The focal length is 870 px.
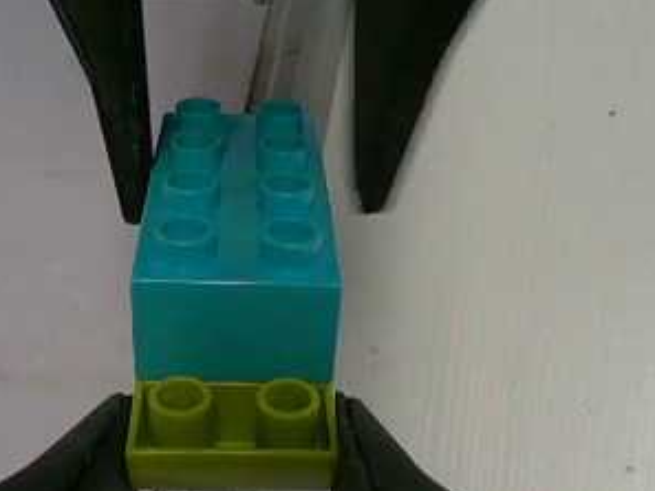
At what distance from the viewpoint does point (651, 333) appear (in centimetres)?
31.5

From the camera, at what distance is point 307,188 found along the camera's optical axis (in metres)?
0.150

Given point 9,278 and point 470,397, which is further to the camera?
point 9,278

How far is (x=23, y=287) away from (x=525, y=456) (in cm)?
23.2

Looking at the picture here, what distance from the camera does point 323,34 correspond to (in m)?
0.393

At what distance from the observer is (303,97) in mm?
385

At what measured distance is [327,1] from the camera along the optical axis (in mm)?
399

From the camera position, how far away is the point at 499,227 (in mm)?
342

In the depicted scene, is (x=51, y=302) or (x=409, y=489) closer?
(x=409, y=489)

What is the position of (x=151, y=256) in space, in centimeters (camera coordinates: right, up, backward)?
(-2.7, -0.2, -13.2)

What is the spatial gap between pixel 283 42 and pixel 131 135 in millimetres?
256

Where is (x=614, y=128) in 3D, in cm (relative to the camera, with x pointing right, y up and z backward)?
(11.0, 4.4, -34.4)

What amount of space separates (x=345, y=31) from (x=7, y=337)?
8.02 inches

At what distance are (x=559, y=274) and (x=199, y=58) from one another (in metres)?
0.190

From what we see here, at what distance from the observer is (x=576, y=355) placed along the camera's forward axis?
0.319 meters

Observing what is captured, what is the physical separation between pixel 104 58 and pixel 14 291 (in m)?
0.275

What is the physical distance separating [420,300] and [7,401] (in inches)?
7.33

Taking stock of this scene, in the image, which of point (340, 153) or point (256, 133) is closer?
point (256, 133)

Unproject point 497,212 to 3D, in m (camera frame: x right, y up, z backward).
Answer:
(0.066, 0.012, -0.345)

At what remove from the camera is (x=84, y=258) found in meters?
0.384

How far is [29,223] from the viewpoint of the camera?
39.8 centimetres

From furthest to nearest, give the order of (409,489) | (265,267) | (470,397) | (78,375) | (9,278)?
(9,278), (78,375), (470,397), (265,267), (409,489)

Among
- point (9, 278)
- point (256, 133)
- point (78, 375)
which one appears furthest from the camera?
point (9, 278)
